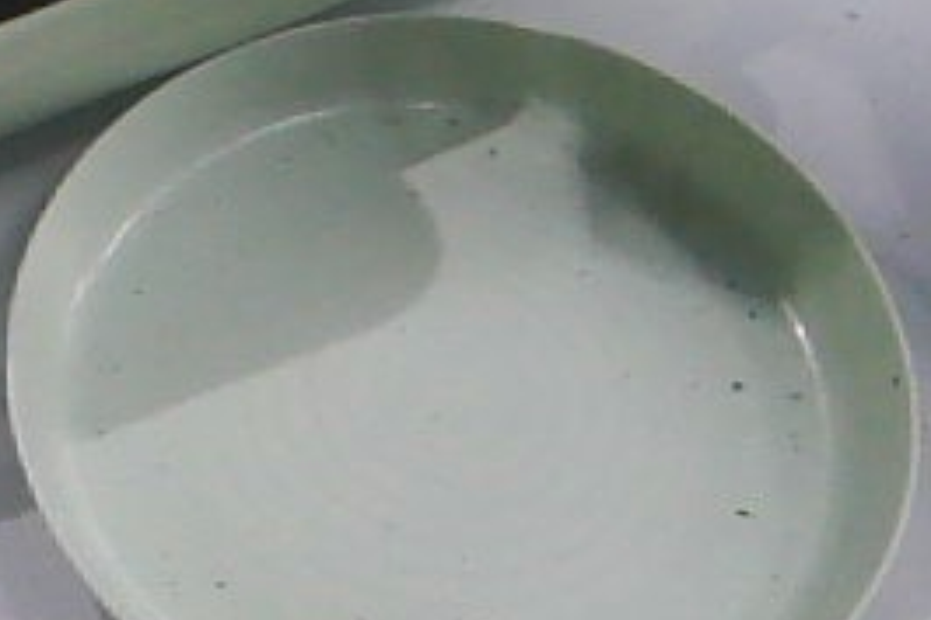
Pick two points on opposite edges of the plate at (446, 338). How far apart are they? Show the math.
True span ≈ 18.3 cm
Edge pixels: (12, 330), (912, 443)
Apparent span = √((912 − 12)² + (443 − 330)²) = 907 px
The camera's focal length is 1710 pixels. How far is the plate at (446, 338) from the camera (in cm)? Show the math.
Distance from the camera = focal length × true span ÷ apparent span = 1710 × 18.3 ÷ 907 = 34.5 cm
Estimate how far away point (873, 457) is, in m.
0.35
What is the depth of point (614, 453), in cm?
35.6
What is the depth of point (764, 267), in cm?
38.2
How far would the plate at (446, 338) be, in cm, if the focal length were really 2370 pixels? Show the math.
Distance from the camera = focal length × true span ÷ apparent span = 2370 × 18.3 ÷ 907 = 47.8 cm
